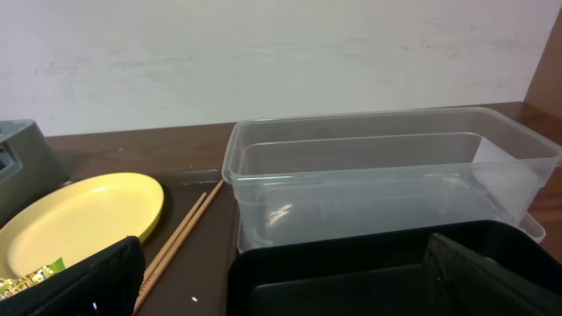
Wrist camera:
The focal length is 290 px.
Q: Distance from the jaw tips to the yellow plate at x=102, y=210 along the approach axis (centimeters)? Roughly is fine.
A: 25
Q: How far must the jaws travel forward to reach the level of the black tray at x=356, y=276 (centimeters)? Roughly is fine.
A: 12
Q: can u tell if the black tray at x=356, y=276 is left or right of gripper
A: right
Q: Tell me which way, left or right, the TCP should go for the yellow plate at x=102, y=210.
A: left
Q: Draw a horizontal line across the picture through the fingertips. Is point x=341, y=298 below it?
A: yes
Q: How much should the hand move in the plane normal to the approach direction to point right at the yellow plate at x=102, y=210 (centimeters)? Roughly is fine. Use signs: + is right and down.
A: -24, 15
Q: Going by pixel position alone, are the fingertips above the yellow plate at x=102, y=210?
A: no
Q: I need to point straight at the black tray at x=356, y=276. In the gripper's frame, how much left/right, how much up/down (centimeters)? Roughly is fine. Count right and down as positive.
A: 7, 14
